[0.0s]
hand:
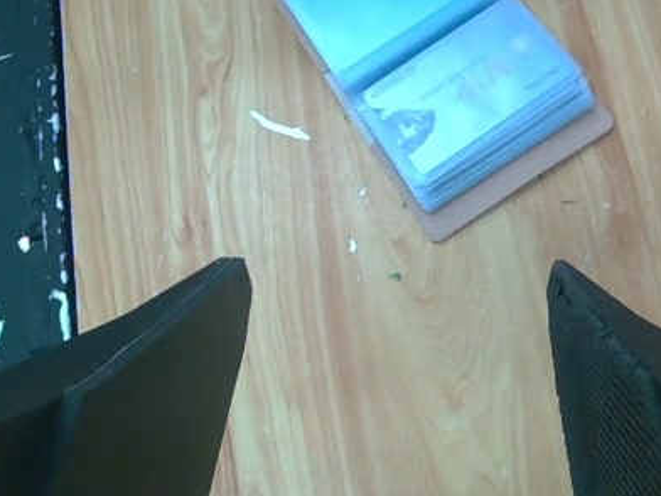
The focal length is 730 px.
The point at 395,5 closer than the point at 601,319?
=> no
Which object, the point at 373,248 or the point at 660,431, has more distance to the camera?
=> the point at 373,248
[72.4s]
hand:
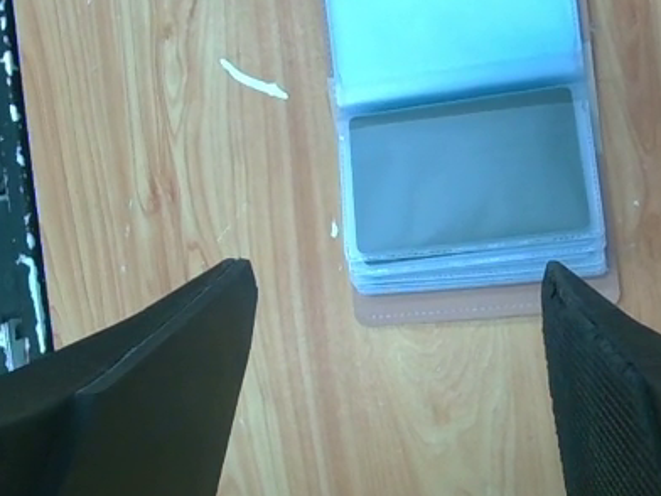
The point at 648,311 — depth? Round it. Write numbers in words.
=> twenty-seven centimetres
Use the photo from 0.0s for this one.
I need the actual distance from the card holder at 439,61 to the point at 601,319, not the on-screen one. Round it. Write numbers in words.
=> twenty-five centimetres
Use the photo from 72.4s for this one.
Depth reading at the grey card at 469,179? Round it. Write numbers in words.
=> twenty-six centimetres
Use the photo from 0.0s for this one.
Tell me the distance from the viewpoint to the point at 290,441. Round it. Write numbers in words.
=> thirty-four centimetres
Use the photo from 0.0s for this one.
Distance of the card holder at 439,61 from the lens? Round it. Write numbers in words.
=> thirty-three centimetres
